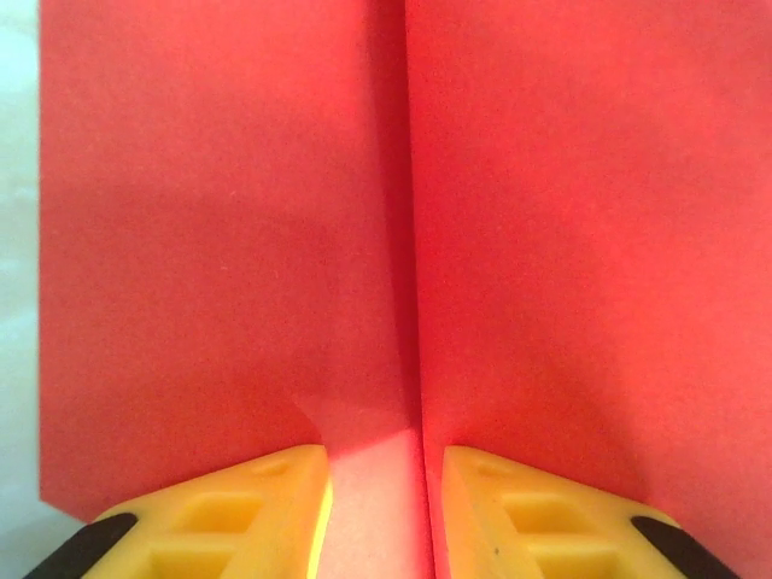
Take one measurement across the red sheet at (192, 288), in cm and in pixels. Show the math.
Real size ≈ 5.5 cm
Edges: (41, 288), (414, 288)
Size in the image = 414 - 41 = 373 px
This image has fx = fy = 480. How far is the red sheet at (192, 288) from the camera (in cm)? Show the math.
Depth = focal length * real size / size in the image = 480 * 5.5 / 373 = 7.1 cm
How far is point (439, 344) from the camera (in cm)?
8.4
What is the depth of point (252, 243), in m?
0.069
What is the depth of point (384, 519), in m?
0.095
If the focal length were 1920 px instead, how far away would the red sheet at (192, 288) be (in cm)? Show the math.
Depth = focal length * real size / size in the image = 1920 * 5.5 / 373 = 28.3 cm
